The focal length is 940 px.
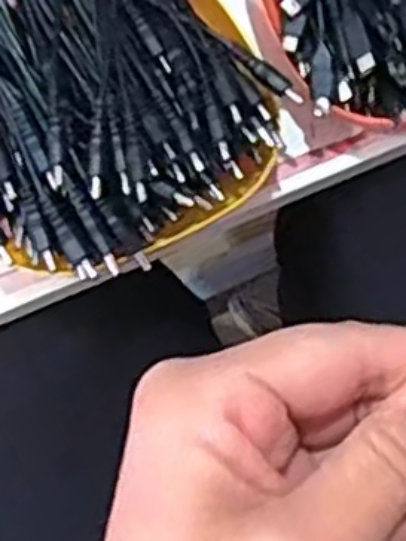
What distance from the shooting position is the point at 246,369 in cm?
21.1

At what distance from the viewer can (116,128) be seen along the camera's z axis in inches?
14.34

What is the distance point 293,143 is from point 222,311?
48.0 centimetres

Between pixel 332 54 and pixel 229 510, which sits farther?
pixel 332 54

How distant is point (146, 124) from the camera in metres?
0.364

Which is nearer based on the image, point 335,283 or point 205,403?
point 205,403

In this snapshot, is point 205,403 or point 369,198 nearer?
point 205,403

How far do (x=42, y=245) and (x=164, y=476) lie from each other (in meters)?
0.177

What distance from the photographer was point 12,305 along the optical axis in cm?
40.5

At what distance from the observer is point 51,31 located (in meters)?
0.383

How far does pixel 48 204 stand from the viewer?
0.362 meters

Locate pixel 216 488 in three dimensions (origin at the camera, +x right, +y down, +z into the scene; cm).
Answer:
(0.3, 4.5, 20.1)

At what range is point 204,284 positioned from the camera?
2.895 ft

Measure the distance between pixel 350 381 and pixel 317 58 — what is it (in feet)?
0.677

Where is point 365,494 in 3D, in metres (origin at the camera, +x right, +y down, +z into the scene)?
(0.034, 0.047, 0.201)

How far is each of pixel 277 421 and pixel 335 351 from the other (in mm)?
22

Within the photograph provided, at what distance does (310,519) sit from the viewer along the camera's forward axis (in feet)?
0.643

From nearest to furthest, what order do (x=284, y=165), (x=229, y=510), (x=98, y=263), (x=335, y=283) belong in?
1. (x=229, y=510)
2. (x=98, y=263)
3. (x=284, y=165)
4. (x=335, y=283)

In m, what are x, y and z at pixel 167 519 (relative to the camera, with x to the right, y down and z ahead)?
(-0.007, 0.051, 0.199)

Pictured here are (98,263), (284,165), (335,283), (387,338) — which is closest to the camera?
(387,338)

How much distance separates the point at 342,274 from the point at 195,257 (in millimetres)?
426

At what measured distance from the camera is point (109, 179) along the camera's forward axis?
0.361 metres
